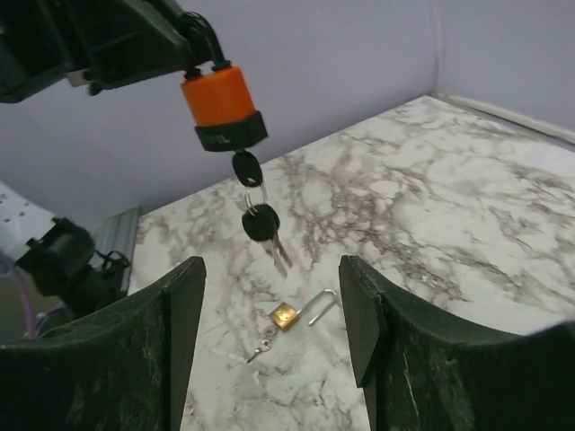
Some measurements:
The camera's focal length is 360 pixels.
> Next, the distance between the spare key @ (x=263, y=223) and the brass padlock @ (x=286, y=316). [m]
0.223
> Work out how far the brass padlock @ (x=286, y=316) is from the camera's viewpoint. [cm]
42.1
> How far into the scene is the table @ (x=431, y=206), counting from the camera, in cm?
50.9
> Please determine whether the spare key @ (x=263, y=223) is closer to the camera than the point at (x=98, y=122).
Yep
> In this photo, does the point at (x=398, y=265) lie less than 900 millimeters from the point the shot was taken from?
Yep
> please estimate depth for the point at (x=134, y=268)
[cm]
62.1
